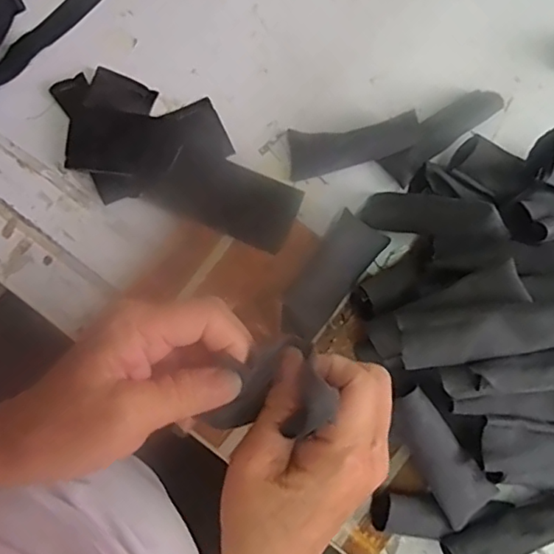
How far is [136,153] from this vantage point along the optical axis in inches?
18.36

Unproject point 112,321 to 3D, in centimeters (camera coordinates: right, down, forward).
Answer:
(-6.9, 1.9, 23.5)

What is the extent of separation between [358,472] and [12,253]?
1.155ft

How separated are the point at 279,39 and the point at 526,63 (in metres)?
0.216

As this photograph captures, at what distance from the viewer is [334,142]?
0.456 metres

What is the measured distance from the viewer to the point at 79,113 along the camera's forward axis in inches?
18.44

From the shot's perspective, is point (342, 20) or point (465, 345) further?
point (342, 20)

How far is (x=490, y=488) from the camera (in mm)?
394

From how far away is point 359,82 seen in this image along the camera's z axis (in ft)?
1.573

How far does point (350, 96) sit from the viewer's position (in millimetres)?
477

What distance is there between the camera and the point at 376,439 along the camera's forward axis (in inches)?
9.62

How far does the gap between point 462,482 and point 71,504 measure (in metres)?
0.259

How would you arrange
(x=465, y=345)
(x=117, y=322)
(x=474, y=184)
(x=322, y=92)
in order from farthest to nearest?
(x=322, y=92), (x=474, y=184), (x=465, y=345), (x=117, y=322)

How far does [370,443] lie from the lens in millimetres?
240

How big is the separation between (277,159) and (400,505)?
0.283 meters

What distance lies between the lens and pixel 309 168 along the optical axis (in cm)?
46.0

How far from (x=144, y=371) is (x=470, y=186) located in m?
0.303

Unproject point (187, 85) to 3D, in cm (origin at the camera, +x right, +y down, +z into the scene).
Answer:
(-7.7, -16.5, 48.0)

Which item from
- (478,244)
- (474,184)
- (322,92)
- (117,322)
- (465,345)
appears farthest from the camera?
(322,92)

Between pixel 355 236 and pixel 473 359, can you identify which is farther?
pixel 355 236

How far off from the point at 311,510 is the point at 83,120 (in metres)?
0.371

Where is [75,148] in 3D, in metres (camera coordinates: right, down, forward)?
(-0.167, -0.107, 0.462)

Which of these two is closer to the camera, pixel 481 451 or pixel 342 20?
pixel 481 451
